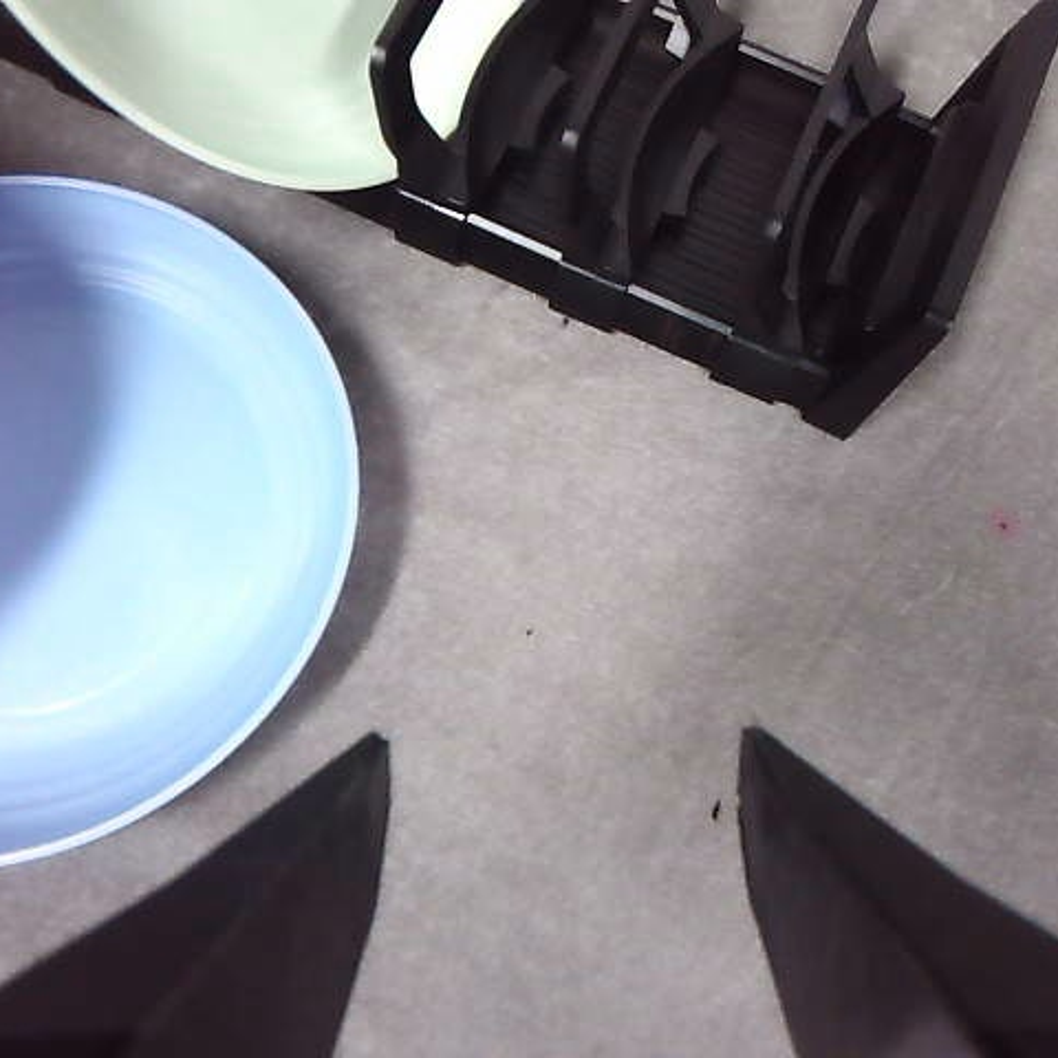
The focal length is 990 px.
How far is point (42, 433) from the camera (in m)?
0.302
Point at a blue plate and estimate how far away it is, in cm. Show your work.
Pixel: (62, 508)
Opposite edges: (99, 184), (99, 838)
Span in pixels = 838 - 184 = 654 px
Physical span ≈ 18.9 cm
Distance = focal length × physical span / span in pixels = 990 × 18.9 / 654 = 28.6 cm
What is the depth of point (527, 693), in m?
0.299
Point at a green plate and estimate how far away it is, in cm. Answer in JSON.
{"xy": [217, 76], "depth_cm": 29.0}
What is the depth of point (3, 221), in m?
0.304
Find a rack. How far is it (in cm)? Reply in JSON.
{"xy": [721, 221], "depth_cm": 33.6}
